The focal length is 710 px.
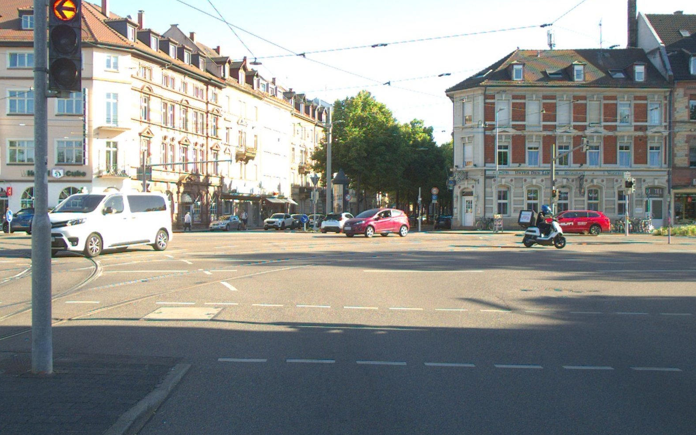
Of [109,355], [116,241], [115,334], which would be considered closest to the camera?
[109,355]

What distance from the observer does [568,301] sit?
471 inches

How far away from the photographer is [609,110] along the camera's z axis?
58.4m

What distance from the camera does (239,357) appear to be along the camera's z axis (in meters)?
7.29

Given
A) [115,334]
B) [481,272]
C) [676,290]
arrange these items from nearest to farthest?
1. [115,334]
2. [676,290]
3. [481,272]

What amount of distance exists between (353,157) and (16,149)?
94.8 feet

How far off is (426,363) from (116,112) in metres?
55.5

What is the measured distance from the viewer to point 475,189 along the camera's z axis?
58381 millimetres

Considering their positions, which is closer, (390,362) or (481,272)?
(390,362)

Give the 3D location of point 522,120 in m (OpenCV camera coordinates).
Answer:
(14.21, -7.53, 58.06)

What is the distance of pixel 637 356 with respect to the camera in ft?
25.0

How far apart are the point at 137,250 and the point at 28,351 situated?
55.7 ft

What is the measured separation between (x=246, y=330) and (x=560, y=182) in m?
53.3

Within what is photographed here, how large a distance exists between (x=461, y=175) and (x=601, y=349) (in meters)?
52.3

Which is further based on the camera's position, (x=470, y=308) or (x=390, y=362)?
(x=470, y=308)

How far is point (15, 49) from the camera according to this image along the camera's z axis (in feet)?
185

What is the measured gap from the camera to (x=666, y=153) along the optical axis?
192ft

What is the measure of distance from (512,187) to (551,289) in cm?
4541

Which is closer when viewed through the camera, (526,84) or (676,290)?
(676,290)

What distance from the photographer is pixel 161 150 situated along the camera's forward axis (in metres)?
63.9

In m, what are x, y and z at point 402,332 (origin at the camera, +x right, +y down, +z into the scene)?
(0.67, 1.36, 8.85)

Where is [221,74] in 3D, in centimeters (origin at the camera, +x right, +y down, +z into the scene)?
(-1358, -1472, 7617)

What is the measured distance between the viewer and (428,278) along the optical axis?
1525 cm
